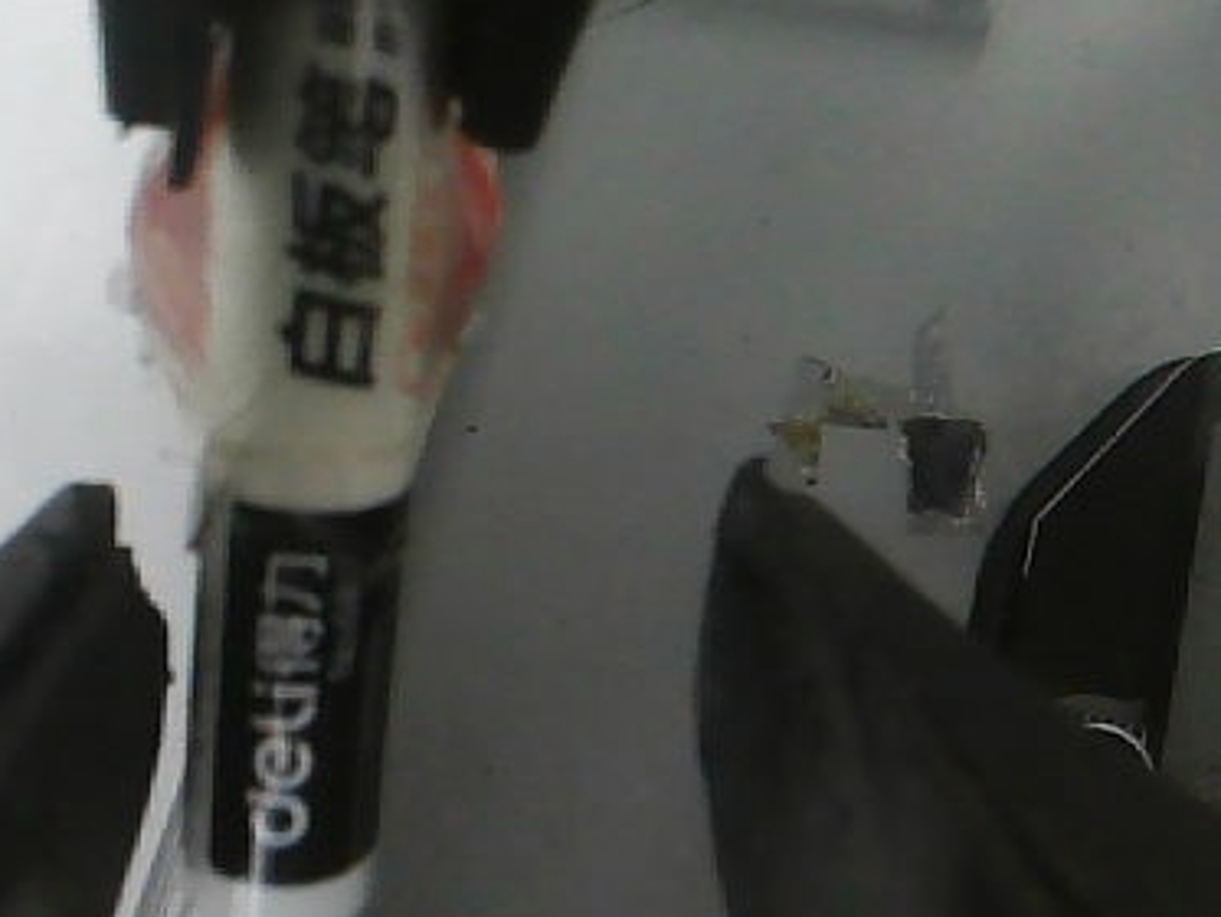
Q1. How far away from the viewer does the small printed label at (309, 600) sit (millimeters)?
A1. Maybe 99 millimeters.

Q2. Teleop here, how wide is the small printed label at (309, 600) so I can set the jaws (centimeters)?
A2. I'd put it at 1.1 centimeters.

